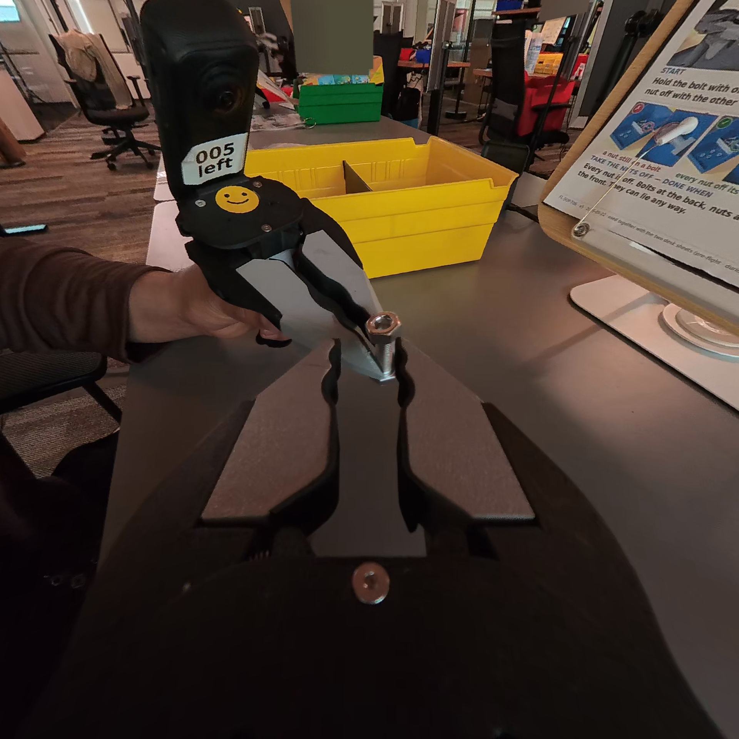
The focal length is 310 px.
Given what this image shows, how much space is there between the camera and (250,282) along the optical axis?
175mm

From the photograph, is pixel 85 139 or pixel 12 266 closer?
pixel 12 266

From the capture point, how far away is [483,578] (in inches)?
1.99

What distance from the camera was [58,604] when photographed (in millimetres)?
229

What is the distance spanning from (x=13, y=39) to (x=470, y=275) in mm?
7347

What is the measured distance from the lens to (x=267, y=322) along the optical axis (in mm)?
216

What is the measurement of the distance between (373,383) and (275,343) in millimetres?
95

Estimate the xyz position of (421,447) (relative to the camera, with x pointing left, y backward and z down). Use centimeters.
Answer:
(-1.3, -7.9, 2.0)

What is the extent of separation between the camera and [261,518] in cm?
6.3

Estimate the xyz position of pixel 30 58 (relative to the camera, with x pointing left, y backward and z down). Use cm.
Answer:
(459.3, -420.6, -422.2)

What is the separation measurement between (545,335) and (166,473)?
0.35 metres

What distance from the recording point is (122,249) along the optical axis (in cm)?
205.5

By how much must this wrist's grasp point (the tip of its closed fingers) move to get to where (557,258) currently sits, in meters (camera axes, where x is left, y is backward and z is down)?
(-0.257, -0.271, -0.138)

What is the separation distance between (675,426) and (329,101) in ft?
4.15

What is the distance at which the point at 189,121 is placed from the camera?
14.9 cm

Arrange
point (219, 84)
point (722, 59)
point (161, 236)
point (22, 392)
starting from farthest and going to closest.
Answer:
point (161, 236) > point (22, 392) > point (722, 59) > point (219, 84)

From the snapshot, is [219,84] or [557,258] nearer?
[219,84]

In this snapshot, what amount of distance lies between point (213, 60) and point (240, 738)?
0.20 meters

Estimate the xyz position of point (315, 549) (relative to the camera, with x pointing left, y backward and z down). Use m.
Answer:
(0.032, -0.182, 0.106)

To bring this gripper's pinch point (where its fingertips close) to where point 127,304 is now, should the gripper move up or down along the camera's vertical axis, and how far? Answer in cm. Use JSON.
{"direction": "up", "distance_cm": 3.9}

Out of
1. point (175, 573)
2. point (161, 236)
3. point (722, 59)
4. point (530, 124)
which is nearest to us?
point (175, 573)

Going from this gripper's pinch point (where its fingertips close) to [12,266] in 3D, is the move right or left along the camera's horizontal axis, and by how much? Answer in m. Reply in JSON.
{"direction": "left", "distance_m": 0.282}

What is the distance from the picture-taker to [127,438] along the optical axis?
233mm

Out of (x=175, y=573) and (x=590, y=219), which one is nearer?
(x=175, y=573)

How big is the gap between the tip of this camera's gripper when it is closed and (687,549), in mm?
223

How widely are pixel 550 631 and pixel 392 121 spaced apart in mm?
1401

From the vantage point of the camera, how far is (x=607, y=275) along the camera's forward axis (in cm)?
39.3
